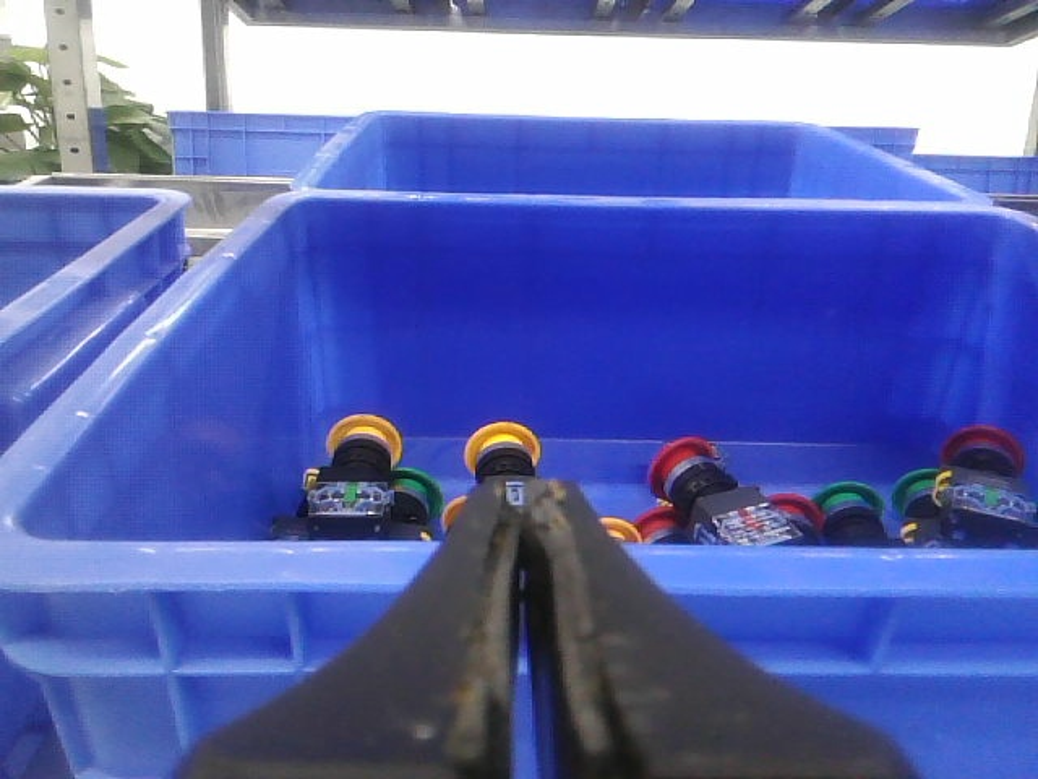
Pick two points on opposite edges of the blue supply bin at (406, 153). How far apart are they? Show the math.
True size: about 43.3 cm
Opposite edges: (322, 149), (909, 165)
Size in the image = sqrt((909 - 322)^2 + (165 - 149)^2) = 587 px
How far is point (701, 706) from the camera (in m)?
0.062
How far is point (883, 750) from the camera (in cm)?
5.6
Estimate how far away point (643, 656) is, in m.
0.070
